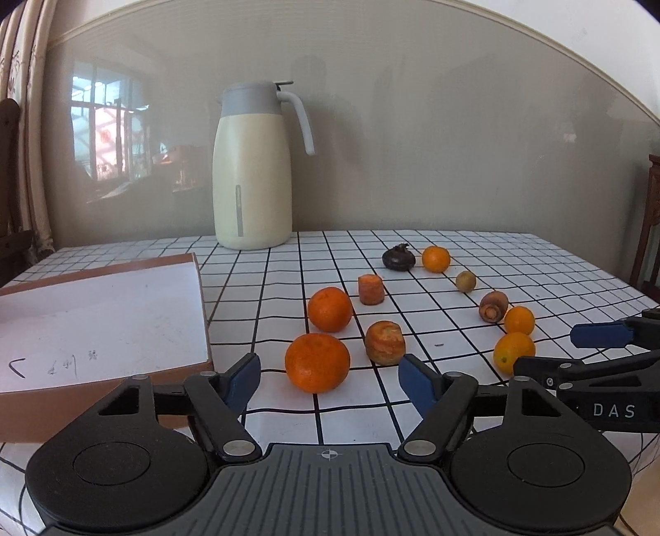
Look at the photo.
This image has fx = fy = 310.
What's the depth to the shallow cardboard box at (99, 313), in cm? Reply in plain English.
About 27.2 cm from the camera.
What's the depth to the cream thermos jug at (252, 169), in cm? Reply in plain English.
About 43.4 cm from the camera.
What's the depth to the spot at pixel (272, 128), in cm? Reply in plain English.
About 42.9 cm from the camera.
